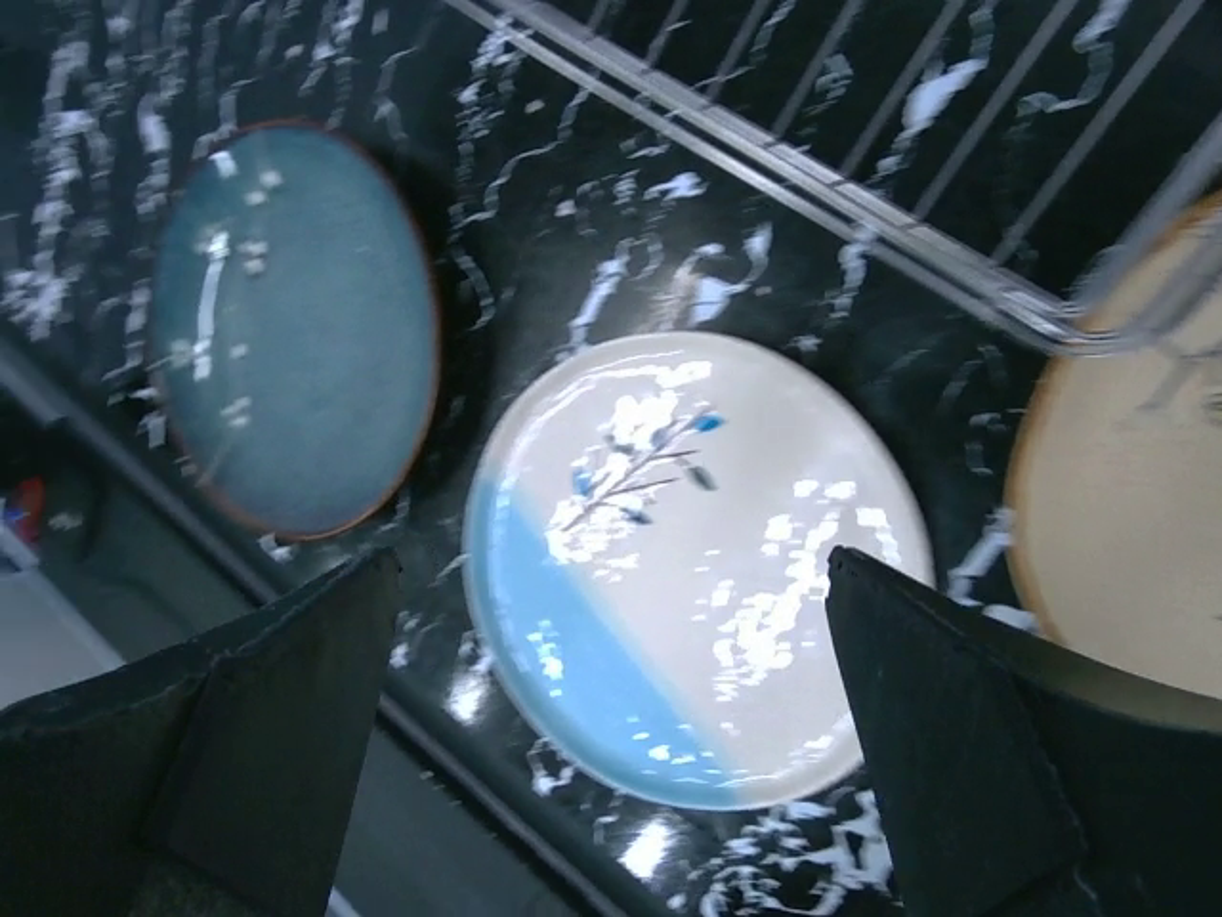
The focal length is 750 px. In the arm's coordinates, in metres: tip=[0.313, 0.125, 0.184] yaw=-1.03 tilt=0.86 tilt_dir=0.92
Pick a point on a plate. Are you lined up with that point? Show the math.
Plate: pixel (669, 491)
Going straight down, the gripper lands at: (774, 480)
Gap right in the image ≈ -0.046 m
Gap up in the image ≈ -0.007 m
Image right, in the arm's axes = (cos(yaw), sin(yaw)) = (cos(-1.03), sin(-1.03)) = (0.515, -0.857)
Image up, in the arm's axes = (-sin(yaw), cos(yaw)) = (0.857, 0.515)
Move = gap right × image right + gap up × image up = -0.046 × (0.515, -0.857) + (-0.007) × (0.857, 0.515) = (-0.030, 0.036) m
New position = tip + move = (0.313, 0.125) + (-0.030, 0.036) = (0.283, 0.161) m
Distance to move = √((-0.030)² + 0.036²) = 0.047 m
Lined up (within 0.02 m)? 0.047 ≥ 0.02, so no
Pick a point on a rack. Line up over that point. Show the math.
Rack: pixel (684, 113)
Going straight down, the gripper lands at: (774, 480)
Gap right in the image ≈ -0.040 m
Gap up in the image ≈ 0.150 m
Image right, in the arm's axes = (cos(yaw), sin(yaw)) = (cos(-1.03), sin(-1.03)) = (0.515, -0.857)
Image up, in the arm's axes = (-sin(yaw), cos(yaw)) = (0.857, 0.515)
Move = gap right × image right + gap up × image up = -0.040 × (0.515, -0.857) + 0.150 × (0.857, 0.515) = (0.108, 0.112) m
New position = tip + move = (0.313, 0.125) + (0.108, 0.112) = (0.421, 0.237) m
Distance to move = √(0.108² + 0.112²) = 0.156 m
Already lined up (within 0.02 m)? 0.156 ≥ 0.02, so no
